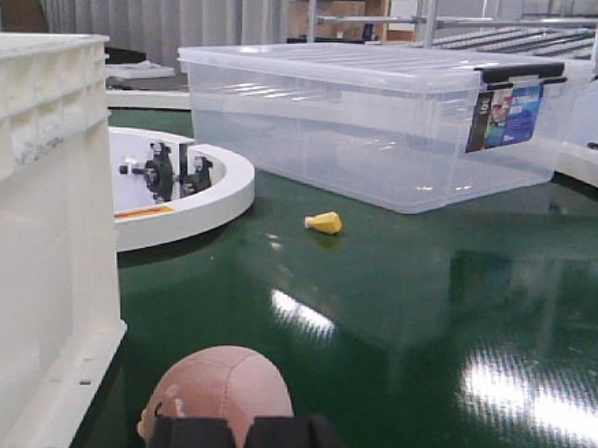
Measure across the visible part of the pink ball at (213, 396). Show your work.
Real span ~ 7.4 cm
Endpoints: (157, 387), (292, 409)
Span in pixels = sqrt((292 - 157)**2 + (409 - 387)**2) = 137 px
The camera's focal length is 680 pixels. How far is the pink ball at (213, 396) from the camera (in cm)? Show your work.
Distance = focal length * real span / span in pixels = 680 * 7.4 / 137 = 36.7 cm
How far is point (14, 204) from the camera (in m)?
0.34
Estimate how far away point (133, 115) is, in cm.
171.4
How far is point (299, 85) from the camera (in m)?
0.96
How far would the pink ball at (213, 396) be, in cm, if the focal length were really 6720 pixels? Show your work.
Distance = focal length * real span / span in pixels = 6720 * 7.4 / 137 = 363.0 cm
